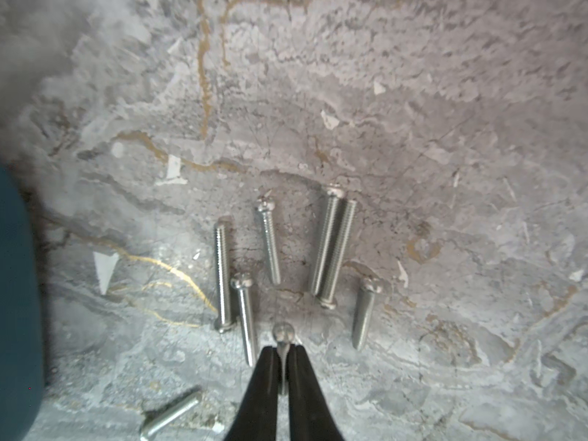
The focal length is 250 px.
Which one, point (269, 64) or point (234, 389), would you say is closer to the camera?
point (269, 64)

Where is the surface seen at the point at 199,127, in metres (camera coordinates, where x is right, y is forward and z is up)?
(-0.034, 0.087, 0.031)

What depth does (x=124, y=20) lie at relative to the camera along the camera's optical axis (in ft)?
0.253

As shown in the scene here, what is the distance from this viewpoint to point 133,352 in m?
0.112

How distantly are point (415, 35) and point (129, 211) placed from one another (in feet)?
0.388

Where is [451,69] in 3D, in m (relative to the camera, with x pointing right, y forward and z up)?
(0.055, 0.088, 0.049)

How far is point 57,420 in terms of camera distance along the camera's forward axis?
4.72 inches

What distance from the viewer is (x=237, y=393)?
0.069 metres

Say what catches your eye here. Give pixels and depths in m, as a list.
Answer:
- screw (282,332): 0.113 m

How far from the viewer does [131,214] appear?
0.309ft

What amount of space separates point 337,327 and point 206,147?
92 mm

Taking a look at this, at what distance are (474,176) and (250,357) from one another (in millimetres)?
118

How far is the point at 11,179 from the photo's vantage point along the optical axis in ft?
0.281

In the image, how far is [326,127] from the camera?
3.56 inches

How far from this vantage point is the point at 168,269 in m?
0.102

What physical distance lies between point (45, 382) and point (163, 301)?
0.233 ft

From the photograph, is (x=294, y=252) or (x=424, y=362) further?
(x=424, y=362)
